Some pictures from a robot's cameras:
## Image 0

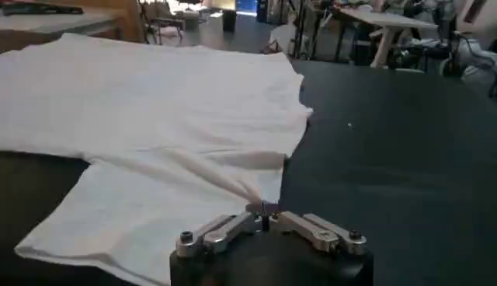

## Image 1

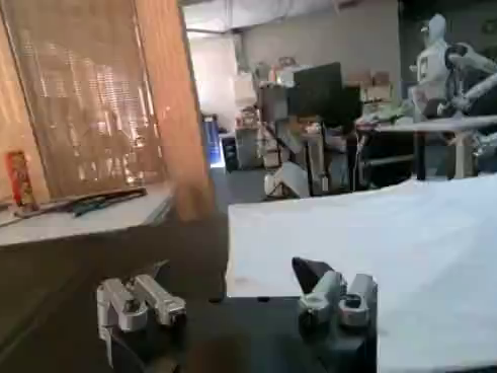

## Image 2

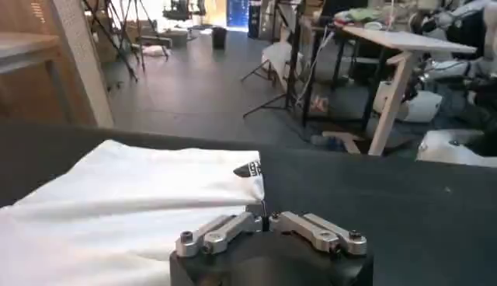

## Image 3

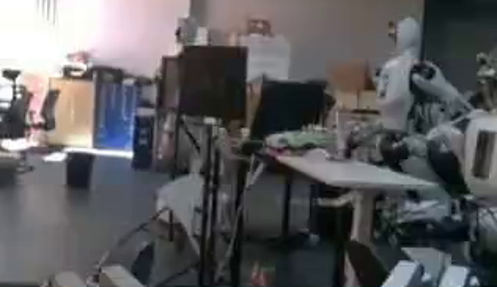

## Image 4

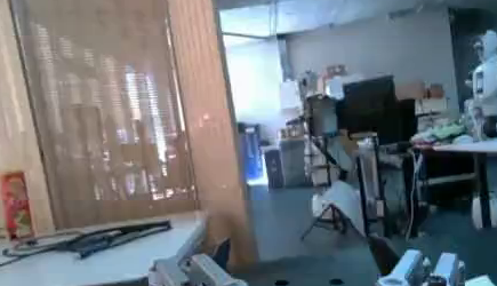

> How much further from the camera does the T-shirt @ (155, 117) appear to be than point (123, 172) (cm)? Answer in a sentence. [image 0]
The difference in camera distance, the T-shirt @ (155, 117) minus point (123, 172), is 9.5cm.
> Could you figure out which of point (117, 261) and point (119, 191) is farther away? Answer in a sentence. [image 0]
Of the pair point (117, 261) and point (119, 191), the one farther out is point (119, 191).
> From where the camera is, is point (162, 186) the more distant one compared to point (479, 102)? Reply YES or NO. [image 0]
NO
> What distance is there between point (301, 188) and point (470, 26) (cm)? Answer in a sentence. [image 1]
Point (301, 188) and point (470, 26) are 658.8cm apart.
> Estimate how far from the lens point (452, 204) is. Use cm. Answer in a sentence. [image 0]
The picture puts point (452, 204) at a depth of 25.3cm.
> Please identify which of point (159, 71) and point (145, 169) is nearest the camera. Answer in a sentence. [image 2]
Comparing point (159, 71) and point (145, 169), the smaller distance from the camera belongs to point (145, 169).
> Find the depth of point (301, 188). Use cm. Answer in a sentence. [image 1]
Point (301, 188) is at a depth of 335.9cm.
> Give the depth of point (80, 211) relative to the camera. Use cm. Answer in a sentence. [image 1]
The distance between the lens and point (80, 211) is 91.3cm.
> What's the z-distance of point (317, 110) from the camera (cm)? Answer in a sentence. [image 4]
Point (317, 110) lies at roughly 312.9cm from the camera.
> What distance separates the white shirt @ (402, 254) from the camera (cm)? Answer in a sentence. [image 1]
The z-distance from the camera to the white shirt @ (402, 254) is 38.9cm.
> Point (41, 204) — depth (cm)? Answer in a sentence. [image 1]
Along the camera's viewing axis, point (41, 204) is 132.5cm out.
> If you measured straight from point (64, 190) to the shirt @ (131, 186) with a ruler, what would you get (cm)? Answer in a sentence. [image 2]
Going straight from point (64, 190) to the shirt @ (131, 186) covers 5.5cm.
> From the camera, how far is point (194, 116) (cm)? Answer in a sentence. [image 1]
The depth of point (194, 116) is 105.1cm.
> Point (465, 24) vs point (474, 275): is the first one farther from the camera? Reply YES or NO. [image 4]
YES
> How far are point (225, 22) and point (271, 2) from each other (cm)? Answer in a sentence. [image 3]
Going straight from point (225, 22) to point (271, 2) covers 69.9cm.
